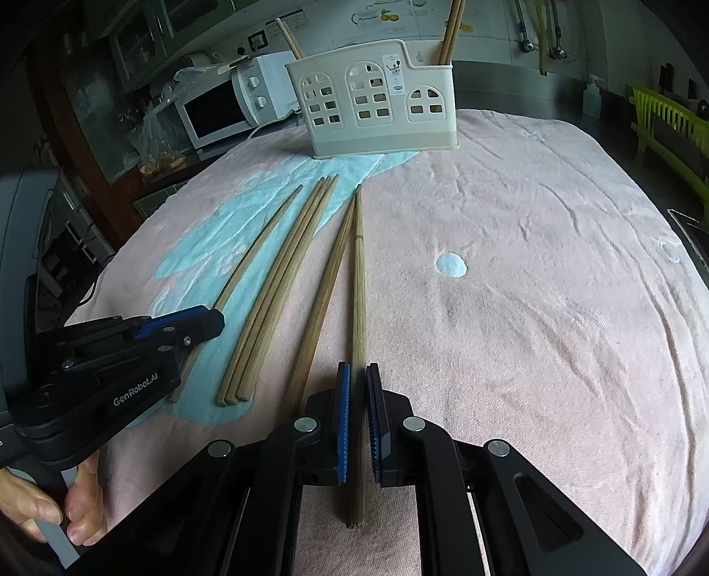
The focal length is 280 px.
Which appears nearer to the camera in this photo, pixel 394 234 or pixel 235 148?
pixel 394 234

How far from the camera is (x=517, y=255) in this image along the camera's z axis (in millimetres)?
158

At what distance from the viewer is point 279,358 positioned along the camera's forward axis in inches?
5.76

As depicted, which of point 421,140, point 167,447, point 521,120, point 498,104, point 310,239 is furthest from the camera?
point 498,104

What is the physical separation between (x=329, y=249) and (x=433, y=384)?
123mm

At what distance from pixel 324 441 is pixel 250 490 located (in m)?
0.027

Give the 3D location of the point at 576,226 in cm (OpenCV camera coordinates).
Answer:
(17.7, -5.2, 16.4)

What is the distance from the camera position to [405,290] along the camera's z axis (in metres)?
0.159

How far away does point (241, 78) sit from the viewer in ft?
2.050

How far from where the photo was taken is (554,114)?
0.678 metres

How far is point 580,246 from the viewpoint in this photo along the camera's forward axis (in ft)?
0.494

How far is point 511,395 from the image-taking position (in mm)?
104

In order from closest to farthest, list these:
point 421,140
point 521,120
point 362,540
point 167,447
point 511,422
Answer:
point 362,540
point 511,422
point 167,447
point 421,140
point 521,120

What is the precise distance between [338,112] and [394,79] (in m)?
0.082

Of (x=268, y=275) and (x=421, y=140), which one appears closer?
(x=268, y=275)

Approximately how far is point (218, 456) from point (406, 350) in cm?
9.9

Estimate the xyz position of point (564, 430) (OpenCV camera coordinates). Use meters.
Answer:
(0.094, 0.062, 0.084)

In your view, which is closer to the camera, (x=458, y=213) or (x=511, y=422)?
(x=511, y=422)

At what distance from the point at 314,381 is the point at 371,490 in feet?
0.200

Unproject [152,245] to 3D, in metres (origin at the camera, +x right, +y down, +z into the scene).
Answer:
(-0.279, -0.064, 0.306)

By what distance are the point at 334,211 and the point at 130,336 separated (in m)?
0.189

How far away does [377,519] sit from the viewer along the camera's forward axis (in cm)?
8.1

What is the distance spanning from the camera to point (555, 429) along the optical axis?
8.6cm
